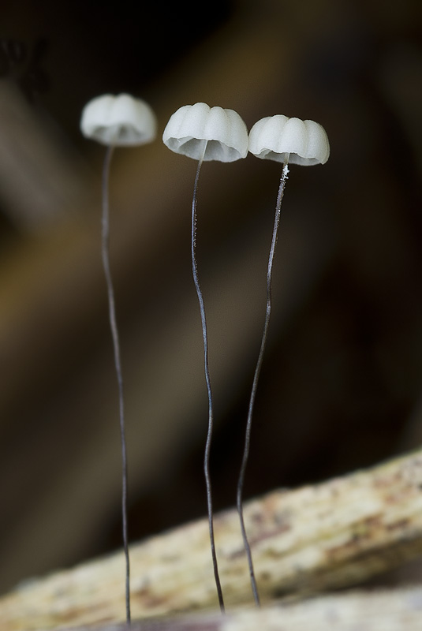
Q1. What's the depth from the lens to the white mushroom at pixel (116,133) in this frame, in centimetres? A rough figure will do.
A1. The white mushroom at pixel (116,133) is at a depth of 9 centimetres.

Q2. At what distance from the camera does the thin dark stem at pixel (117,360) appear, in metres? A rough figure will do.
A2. From where the picture was taken, the thin dark stem at pixel (117,360) is about 0.08 metres away.

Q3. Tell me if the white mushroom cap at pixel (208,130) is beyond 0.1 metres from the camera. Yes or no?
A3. no

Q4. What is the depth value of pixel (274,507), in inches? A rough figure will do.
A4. From the lens, pixel (274,507) is about 4 inches away.

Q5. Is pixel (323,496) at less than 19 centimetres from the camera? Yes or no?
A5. yes

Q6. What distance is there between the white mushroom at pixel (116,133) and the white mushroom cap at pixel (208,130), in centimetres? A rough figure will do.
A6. Taking depth into account, the white mushroom at pixel (116,133) and the white mushroom cap at pixel (208,130) are 2 centimetres apart.

